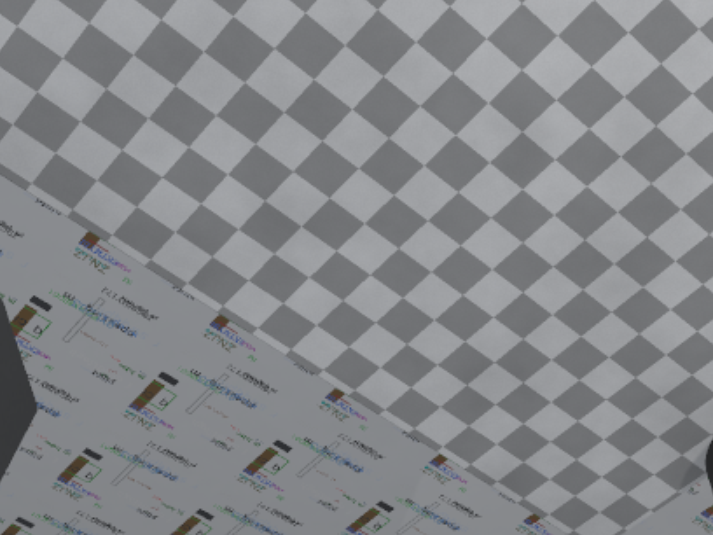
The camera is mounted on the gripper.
3D dist point <191, 481> to point <332, 409>: 315 mm
3D dist point <93, 147> to point <415, 77>: 153 mm
3D dist point <103, 376> to point <607, 507>: 1216 mm
point <191, 481> or point <93, 147> nearer camera: point <93, 147>
point <607, 507> range from camera: 583 mm
depth of point <103, 376>: 1659 mm
